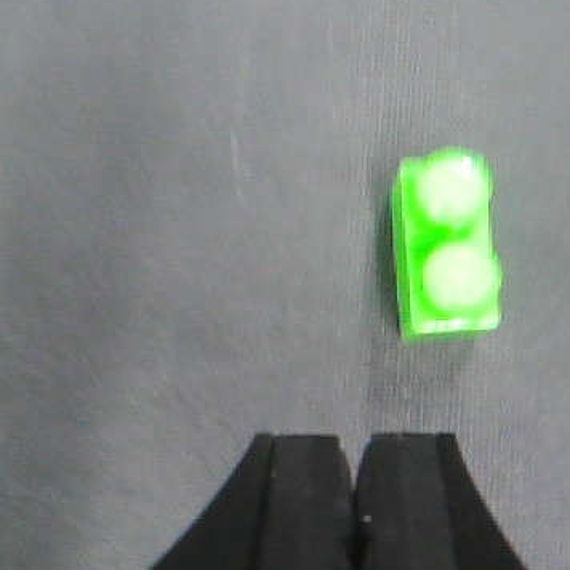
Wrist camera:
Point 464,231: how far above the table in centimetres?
~3.6 centimeters
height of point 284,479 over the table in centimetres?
~21.2 centimeters
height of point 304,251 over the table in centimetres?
~0.0 centimeters
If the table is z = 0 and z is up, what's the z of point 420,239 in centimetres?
~2.9 centimeters
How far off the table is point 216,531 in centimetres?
~22.1 centimeters
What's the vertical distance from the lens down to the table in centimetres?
~31.2 centimeters
